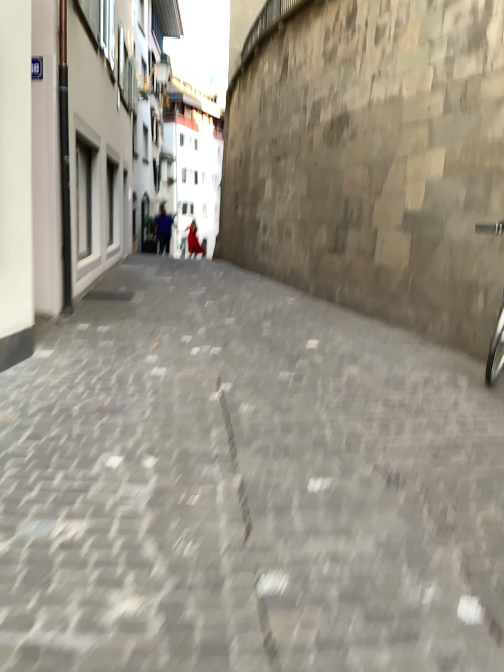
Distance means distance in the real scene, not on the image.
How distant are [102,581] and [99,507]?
0.50 meters

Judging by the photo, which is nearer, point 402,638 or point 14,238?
point 402,638

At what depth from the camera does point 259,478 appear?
9.51 ft

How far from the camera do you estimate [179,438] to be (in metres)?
3.35

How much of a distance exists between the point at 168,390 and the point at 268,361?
1.03 metres

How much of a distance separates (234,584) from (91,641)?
1.70ft

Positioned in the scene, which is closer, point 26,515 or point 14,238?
point 26,515

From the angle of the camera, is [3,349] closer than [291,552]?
No

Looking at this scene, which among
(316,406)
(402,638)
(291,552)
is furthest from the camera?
(316,406)

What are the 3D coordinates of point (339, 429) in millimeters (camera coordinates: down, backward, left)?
(543, -3535, -509)

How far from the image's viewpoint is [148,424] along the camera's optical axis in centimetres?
351

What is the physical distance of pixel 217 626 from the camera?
1864 millimetres

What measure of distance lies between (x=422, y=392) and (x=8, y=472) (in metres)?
2.67

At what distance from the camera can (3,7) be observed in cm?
379

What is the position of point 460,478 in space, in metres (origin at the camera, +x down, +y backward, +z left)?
(0.68, -2.91, -0.99)

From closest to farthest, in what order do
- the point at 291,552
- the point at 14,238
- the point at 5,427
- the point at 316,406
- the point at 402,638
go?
1. the point at 402,638
2. the point at 291,552
3. the point at 5,427
4. the point at 316,406
5. the point at 14,238

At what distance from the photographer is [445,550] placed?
2316 millimetres

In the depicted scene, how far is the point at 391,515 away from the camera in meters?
2.57

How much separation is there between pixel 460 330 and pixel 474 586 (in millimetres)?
3162

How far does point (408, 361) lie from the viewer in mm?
4810

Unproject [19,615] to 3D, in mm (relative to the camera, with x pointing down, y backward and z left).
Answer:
(829, -1822, 687)

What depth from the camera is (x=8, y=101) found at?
3.93 meters

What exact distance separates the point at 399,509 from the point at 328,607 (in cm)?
77
